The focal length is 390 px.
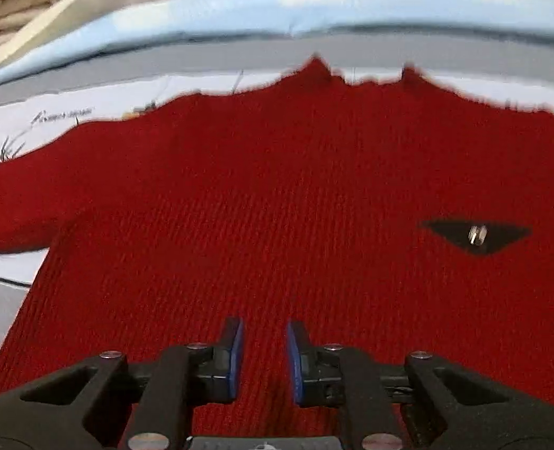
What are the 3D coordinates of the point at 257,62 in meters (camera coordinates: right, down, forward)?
(-0.026, -0.217, 0.498)

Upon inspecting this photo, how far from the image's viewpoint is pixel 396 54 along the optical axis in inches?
18.35

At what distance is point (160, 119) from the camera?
1.358 ft

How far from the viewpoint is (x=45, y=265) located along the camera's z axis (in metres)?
0.300

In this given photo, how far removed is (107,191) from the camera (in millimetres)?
354

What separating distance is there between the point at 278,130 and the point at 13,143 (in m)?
0.410

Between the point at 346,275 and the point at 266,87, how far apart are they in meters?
0.246

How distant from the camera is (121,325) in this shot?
0.260 meters

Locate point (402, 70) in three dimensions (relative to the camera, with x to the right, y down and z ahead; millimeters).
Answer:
(139, -172, 400)

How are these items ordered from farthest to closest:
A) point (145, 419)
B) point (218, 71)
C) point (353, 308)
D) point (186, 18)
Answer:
point (186, 18), point (218, 71), point (353, 308), point (145, 419)

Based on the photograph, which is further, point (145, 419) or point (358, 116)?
point (358, 116)

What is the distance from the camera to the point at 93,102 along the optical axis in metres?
0.506

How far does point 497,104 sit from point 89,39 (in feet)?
2.231

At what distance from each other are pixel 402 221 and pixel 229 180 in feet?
0.479

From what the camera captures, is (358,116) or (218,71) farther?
(218,71)

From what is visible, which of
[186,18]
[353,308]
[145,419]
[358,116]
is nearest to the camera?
[145,419]

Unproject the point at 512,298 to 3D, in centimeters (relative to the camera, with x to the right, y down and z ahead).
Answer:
(15.8, 4.8, 22.9)

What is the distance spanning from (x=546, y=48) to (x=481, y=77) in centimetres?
17.9

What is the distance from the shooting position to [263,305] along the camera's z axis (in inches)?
10.08

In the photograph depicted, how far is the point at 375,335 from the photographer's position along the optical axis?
0.761 ft

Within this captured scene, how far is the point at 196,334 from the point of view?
248mm

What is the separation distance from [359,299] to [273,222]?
0.090 m

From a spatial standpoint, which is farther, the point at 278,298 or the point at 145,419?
the point at 278,298
